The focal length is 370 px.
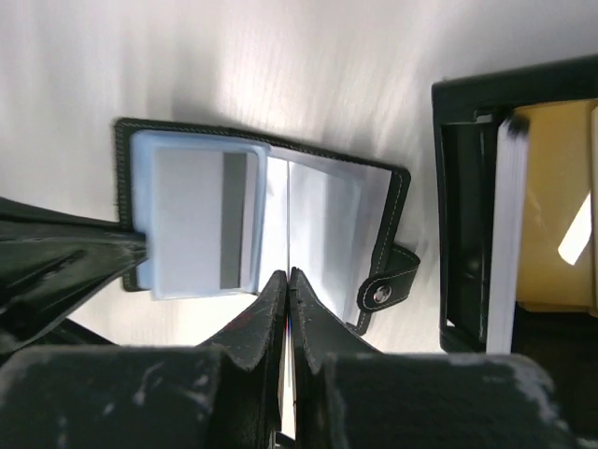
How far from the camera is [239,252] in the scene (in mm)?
220

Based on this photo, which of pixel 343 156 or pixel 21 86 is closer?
pixel 343 156

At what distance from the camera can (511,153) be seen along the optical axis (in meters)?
0.10

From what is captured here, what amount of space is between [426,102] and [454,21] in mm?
34

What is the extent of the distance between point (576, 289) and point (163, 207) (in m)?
0.20

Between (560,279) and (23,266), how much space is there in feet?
0.81

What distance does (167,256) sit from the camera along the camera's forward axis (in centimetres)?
20.9

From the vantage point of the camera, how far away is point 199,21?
0.20 metres

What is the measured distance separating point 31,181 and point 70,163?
5.4 cm

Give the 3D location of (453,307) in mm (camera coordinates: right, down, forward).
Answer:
(69, 35, 162)

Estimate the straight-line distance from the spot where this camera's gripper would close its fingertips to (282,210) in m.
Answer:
0.07

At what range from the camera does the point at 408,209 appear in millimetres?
189

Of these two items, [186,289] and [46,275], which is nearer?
[46,275]

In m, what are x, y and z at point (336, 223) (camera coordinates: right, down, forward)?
(0.020, -0.002, 0.197)

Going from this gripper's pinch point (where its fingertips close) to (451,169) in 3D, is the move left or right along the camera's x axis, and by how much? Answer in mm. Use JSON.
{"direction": "right", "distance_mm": 65}

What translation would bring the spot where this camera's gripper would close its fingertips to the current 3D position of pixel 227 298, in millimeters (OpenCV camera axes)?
(-46, 30, 108)

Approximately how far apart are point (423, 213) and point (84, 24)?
23.2cm

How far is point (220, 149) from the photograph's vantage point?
19.5 centimetres

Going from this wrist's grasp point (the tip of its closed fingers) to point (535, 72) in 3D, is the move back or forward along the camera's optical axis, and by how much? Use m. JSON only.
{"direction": "back", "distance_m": 0.049}

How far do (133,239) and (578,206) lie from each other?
211mm

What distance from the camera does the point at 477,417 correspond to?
0.100 ft

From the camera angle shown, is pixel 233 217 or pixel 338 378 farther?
pixel 233 217

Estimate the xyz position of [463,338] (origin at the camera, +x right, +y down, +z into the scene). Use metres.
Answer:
(0.072, 0.048, 0.158)

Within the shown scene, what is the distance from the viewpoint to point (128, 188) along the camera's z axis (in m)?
0.20

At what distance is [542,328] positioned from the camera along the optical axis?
0.510ft

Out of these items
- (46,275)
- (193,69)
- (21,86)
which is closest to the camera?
(46,275)

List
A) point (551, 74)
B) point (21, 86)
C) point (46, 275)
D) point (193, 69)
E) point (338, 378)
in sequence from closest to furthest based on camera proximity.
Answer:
point (338, 378)
point (551, 74)
point (46, 275)
point (193, 69)
point (21, 86)
